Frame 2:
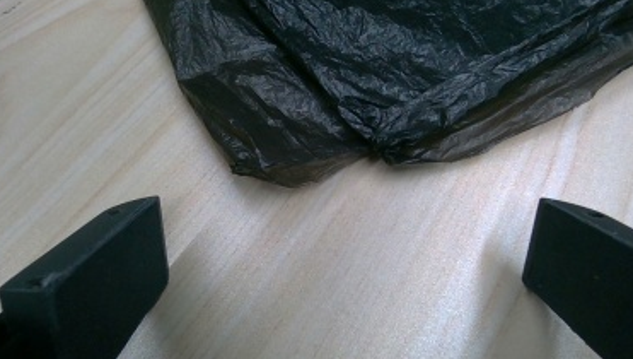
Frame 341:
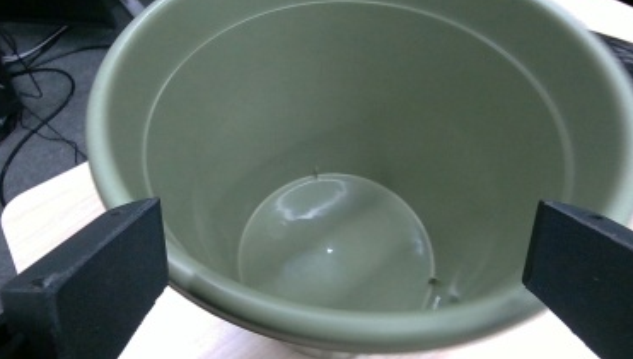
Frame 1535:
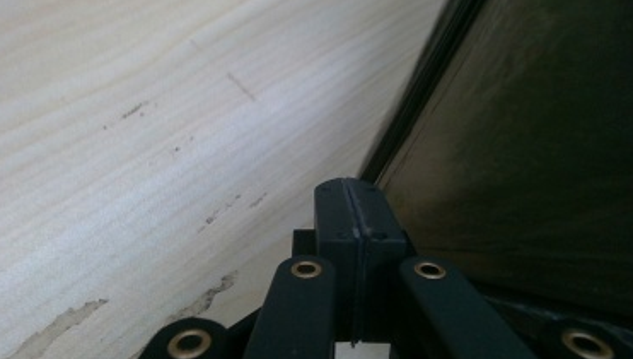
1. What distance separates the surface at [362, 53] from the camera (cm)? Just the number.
19.4
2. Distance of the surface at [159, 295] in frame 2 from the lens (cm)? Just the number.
8.8
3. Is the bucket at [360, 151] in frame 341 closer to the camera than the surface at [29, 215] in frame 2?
No.
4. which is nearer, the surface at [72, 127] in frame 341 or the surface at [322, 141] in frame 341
surface at [322, 141] in frame 341
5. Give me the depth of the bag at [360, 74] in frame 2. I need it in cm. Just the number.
10.6
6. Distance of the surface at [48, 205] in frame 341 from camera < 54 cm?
Yes.
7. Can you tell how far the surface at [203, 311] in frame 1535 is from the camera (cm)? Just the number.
12.8
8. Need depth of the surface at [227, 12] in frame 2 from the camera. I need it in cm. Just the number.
11.6
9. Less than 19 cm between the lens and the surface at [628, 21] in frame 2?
Yes.
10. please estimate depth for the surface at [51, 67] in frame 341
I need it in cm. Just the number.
150.1
